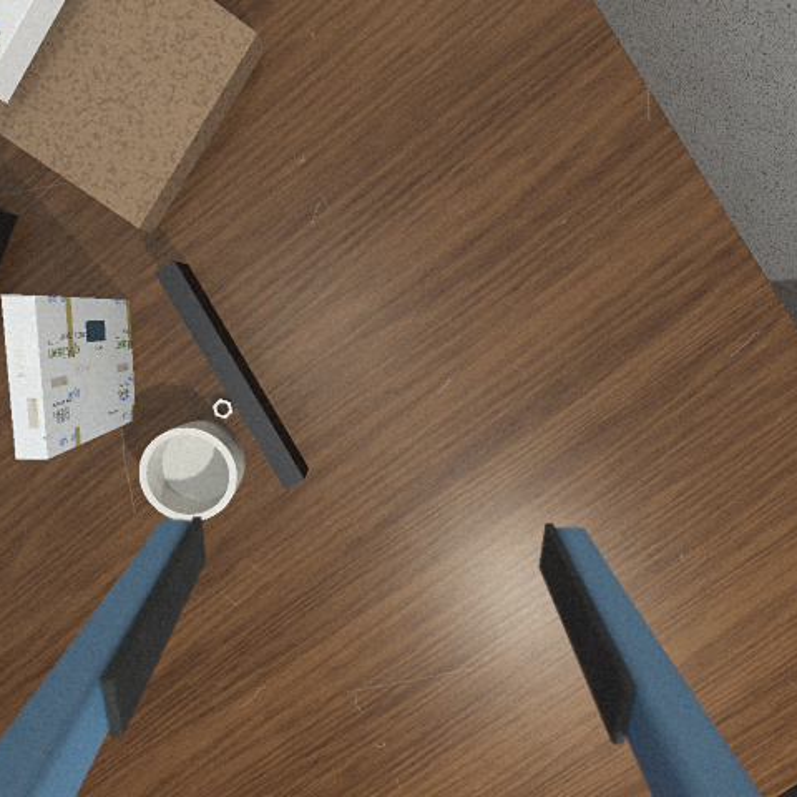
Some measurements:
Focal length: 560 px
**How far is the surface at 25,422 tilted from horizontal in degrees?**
0

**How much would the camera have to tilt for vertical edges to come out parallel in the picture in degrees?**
81

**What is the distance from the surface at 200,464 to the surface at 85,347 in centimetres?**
8.7

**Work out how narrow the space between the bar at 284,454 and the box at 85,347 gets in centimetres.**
2.6

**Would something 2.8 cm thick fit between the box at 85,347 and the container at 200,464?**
No.

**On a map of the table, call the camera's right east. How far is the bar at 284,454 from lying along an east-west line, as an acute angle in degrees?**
61

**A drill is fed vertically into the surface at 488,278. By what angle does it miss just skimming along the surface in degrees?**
90

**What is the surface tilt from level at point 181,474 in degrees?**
0

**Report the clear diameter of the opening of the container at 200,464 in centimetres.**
4.3

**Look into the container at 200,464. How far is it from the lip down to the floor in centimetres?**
2.0

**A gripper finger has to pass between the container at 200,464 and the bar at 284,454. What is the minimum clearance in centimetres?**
1.3

